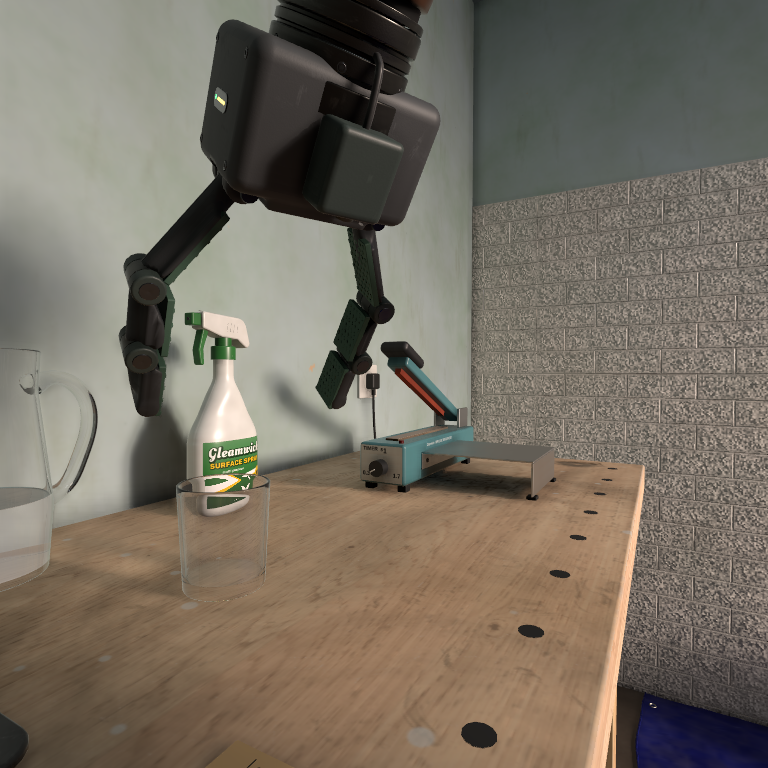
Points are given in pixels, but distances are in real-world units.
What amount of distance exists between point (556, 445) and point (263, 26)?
1502 millimetres

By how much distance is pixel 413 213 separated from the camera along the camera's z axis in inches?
58.13

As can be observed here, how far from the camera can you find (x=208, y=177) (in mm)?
809

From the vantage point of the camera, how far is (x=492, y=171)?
6.210ft

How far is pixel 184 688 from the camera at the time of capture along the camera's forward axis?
298 millimetres

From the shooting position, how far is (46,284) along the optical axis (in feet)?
1.961

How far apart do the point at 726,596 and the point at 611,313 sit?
3.157ft

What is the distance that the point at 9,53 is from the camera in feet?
1.840

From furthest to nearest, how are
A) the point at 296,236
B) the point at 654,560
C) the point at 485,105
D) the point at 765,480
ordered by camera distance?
the point at 485,105 → the point at 654,560 → the point at 765,480 → the point at 296,236

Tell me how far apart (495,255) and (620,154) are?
51.7cm

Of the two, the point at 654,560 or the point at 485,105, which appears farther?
the point at 485,105

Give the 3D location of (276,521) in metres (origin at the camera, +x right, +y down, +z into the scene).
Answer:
(-0.137, 0.176, 0.634)

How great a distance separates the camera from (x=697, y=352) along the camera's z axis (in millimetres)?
1576

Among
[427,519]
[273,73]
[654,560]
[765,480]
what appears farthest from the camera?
[654,560]

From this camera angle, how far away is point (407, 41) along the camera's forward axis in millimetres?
205

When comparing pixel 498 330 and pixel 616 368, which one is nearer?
pixel 616 368

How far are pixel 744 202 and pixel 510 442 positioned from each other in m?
1.055

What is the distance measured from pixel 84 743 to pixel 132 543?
1.060 ft

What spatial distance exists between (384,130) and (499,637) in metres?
0.336

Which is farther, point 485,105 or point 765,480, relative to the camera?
point 485,105

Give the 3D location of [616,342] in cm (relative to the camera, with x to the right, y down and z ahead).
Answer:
(79.2, -14.1, 168.9)

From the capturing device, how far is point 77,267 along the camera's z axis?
2.065ft

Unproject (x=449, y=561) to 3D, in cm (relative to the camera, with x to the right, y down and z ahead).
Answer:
(6.6, 17.9, 50.1)
